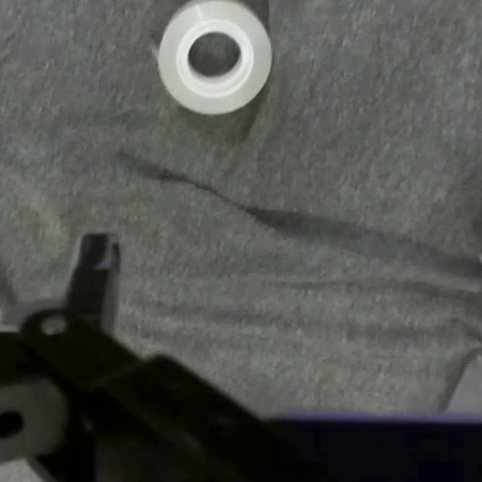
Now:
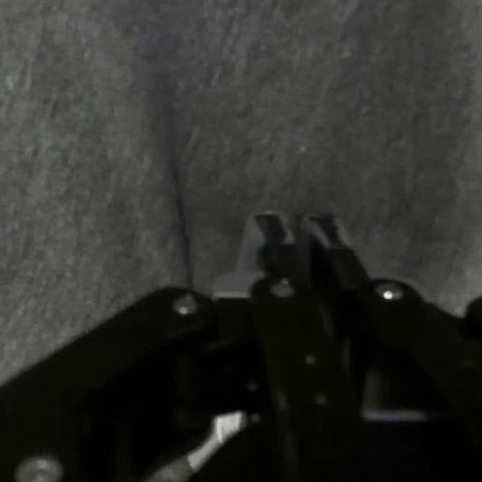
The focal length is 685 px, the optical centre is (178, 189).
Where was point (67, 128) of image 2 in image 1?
out of view
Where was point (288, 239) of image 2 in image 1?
on the gripper
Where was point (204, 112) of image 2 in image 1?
out of view
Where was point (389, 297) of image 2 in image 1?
on the gripper
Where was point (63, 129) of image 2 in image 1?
out of view
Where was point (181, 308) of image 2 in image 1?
on the gripper
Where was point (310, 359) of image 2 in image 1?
on the gripper
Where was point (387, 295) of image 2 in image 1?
on the gripper
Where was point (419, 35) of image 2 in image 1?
out of view
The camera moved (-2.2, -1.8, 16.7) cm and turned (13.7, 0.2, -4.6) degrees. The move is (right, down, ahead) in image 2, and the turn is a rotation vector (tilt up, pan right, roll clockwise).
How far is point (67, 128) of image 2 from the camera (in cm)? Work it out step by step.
Same point in image 1: out of view, so can't triangulate
Depth by eye ~ 17.6 cm
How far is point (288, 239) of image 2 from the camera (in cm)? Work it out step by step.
Same point in image 1: it moves with the camera, so can't triangulate
Depth by eye ~ 15.4 cm
